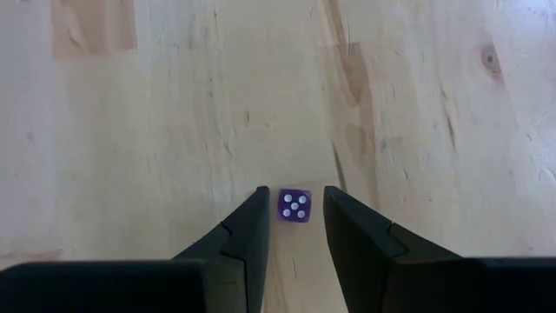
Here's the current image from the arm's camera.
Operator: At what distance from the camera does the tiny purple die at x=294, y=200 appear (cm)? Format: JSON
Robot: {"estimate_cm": 12}
